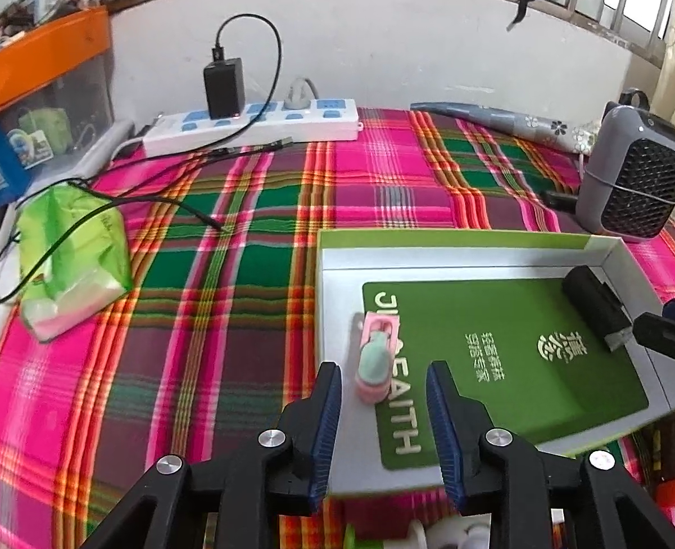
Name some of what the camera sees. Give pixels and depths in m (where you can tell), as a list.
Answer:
- black stamp-like block (598, 305): 0.184 m
- charger (224, 88): 0.326 m
- shallow green-rimmed box (454, 241): 0.211 m
- green tissue pack (72, 260)

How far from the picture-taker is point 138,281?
0.223m

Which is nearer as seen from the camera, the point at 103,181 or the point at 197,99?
the point at 103,181

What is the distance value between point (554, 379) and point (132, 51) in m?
0.673

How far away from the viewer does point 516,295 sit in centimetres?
21.2

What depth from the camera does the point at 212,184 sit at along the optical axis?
30.6 centimetres

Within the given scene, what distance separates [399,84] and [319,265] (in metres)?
0.456

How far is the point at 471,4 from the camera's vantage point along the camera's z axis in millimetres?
402

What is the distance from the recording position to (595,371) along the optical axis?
0.559 feet

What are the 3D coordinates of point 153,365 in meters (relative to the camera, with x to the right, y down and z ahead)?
(-0.112, 0.053, 0.182)

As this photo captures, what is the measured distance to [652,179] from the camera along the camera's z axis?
0.198m

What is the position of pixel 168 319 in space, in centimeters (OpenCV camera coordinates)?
(-11.0, 2.8, 20.3)

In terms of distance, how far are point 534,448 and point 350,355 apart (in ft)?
0.415

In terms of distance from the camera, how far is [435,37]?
1.479 feet

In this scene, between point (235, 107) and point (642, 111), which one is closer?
point (642, 111)

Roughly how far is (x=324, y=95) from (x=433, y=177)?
30.7 cm

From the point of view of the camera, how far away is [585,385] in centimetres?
16.5

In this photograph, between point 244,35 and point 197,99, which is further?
point 197,99
